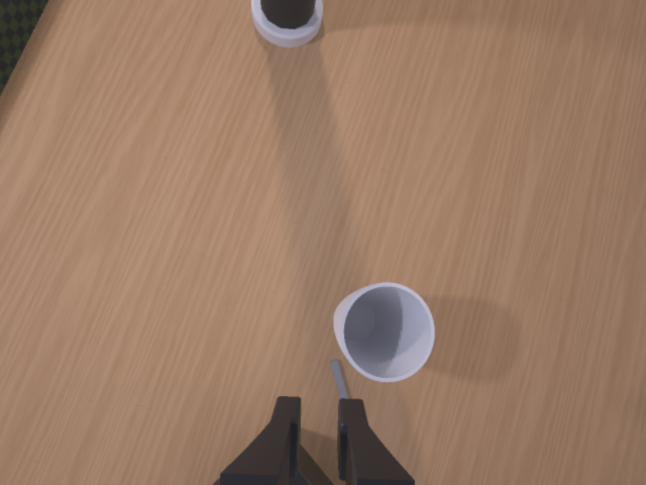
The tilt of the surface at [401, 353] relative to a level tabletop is 84 degrees.
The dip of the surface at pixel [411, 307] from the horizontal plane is 86 degrees.
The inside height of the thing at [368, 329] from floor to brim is 131 millimetres.
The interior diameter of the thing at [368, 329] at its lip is 78 millimetres.
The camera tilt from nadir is 10 degrees.
